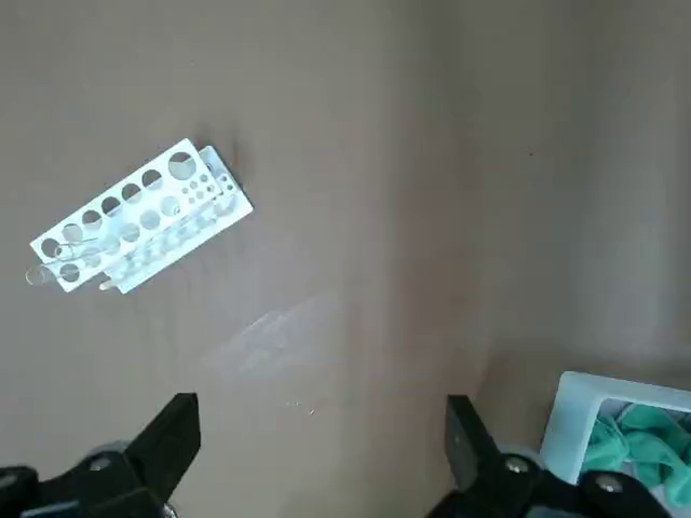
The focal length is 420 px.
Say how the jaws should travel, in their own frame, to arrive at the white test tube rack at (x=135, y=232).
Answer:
left by 235 mm, up by 47 mm, forward by 317 mm
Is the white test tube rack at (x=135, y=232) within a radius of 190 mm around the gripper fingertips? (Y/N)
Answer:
N
